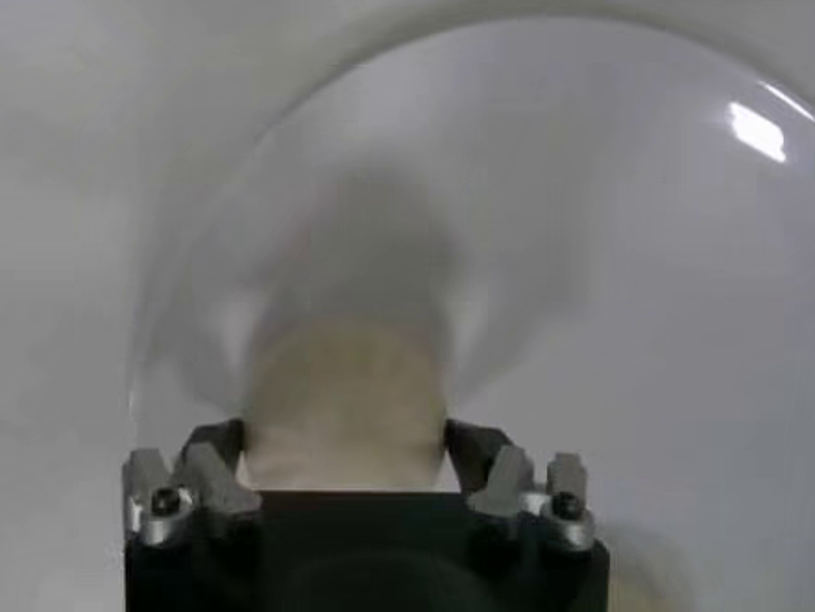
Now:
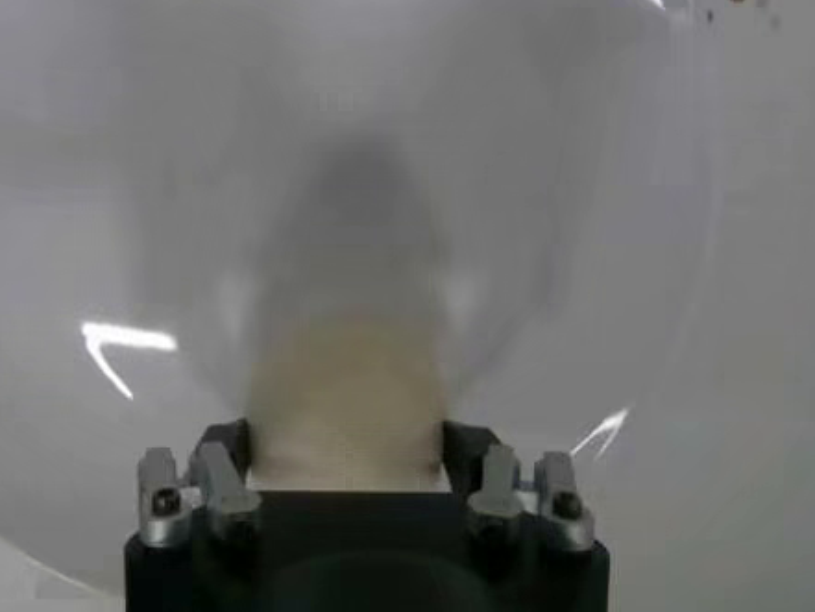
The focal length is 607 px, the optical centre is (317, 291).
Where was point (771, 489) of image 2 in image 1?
out of view
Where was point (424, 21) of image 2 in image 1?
[664, 292]
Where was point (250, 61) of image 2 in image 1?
[506, 324]
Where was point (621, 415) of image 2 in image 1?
out of view
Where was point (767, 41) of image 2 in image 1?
out of view
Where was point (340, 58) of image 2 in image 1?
[587, 322]
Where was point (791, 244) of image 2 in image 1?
out of view
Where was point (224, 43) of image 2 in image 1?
[485, 308]
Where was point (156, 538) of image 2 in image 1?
on the gripper
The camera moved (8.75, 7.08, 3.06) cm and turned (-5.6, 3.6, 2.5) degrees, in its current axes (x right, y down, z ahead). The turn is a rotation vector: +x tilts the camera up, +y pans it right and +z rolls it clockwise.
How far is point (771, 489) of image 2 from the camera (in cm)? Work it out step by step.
Same point in image 1: out of view, so can't triangulate
Depth by eye ≈ 27.3 cm
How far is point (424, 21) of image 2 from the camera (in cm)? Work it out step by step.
Same point in image 1: (664, 292)
Lens distortion: small
Without the rotation = (664, 292) rotated by (5.6, -3.6, -2.5) degrees = (615, 219)
Disparity in y = 219 − 21 = 198 px
Pixels from centre = 219 − 291 = -72 px
Depth = (focal length × move down − pixels from centre × move ahead) / disparity = (607 × 7.08 − (-72) × 3.06) / 198 = (4297.56 − (-220.32)) / 198 = 4517.88 / 198 = 22.8 cm
